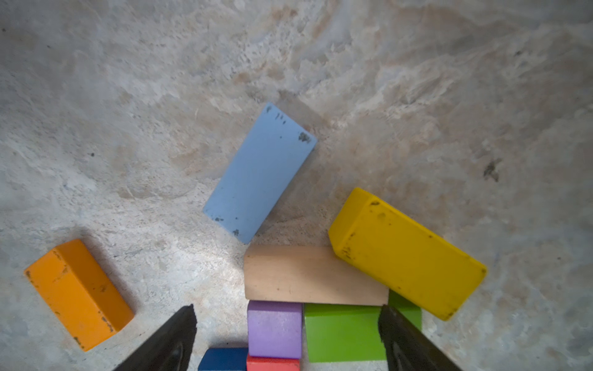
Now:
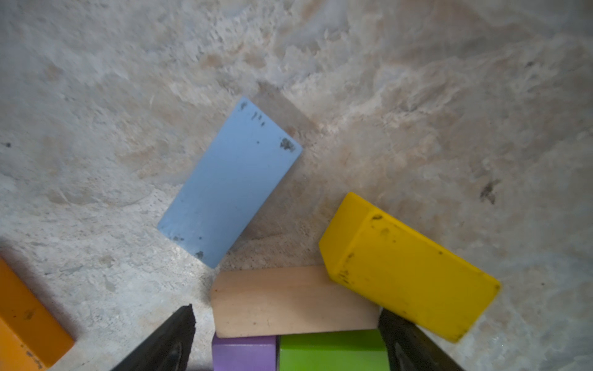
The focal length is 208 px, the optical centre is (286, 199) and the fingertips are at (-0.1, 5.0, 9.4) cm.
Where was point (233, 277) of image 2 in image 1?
[262, 249]
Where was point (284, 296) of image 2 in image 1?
[305, 267]
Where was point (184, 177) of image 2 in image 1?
[221, 172]
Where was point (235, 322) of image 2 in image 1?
[262, 287]
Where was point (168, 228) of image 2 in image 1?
[211, 211]
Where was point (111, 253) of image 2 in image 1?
[164, 238]
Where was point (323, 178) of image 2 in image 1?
[336, 166]
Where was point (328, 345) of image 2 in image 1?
[342, 311]
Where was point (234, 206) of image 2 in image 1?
[263, 190]
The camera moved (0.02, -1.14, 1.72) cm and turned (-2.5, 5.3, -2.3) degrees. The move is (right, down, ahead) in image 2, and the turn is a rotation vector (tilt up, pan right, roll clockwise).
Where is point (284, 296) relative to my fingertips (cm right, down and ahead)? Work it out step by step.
In image 1: (305, 267)
Lens distortion: small
Corrected for the turn = (305, 267) rotated by (2.5, -5.3, 2.3) degrees = (283, 257)
Parallax in y = 257 − 296 = -39 px
Pixels from centre = 257 − 199 = 58 px
Depth = (focal length × move down − pixels from centre × move ahead) ÷ parallax = (208 × (-1.14) − 58 × 1.72) ÷ (-39) = (-237.12 − 99.76) ÷ (-39) = -336.88 ÷ (-39) = 8.6 cm
Right of the camera ≈ -0.1 cm
Down from the camera ≈ 3.7 cm
From the fingertips = (right, down, depth) − fingertips = (-0.1, 3.7, 8.6) − (-0.1, 5.0, 9.4) = (0.0, -1.3, -0.8) cm
Between the fingers? maybe
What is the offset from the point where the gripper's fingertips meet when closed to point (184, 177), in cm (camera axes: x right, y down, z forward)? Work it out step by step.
In image 1: (221, 172)
Lens distortion: small
Corrected for the turn = (221, 172) rotated by (2.5, -5.3, 2.3) degrees = (200, 159)
Parallax in y = 159 − 177 = -18 px
Pixels from centre = 159 − 199 = -40 px
Depth = (focal length × move down − pixels from centre × move ahead) ÷ parallax = (208 × (-1.14) − (-40) × 1.72) ÷ (-18) = (-237.12 − (-68.8)) ÷ (-18) = -168.32 ÷ (-18) = 9.4 cm
Right of the camera = (x − centre x) × depth ÷ focal length = (184 − 286) × 9.4 ÷ 208 = -4.6 cm
Down from the camera = (y − centre y) × depth ÷ focal length = (177 − 199) × 9.4 ÷ 208 = -1.0 cm
From the fingertips = (right, down, depth) − fingertips = (-4.6, -1.0, 9.4) − (-0.1, 5.0, 9.4) = (-4.5, -6.0, 0.0) cm
Between the fingers? no
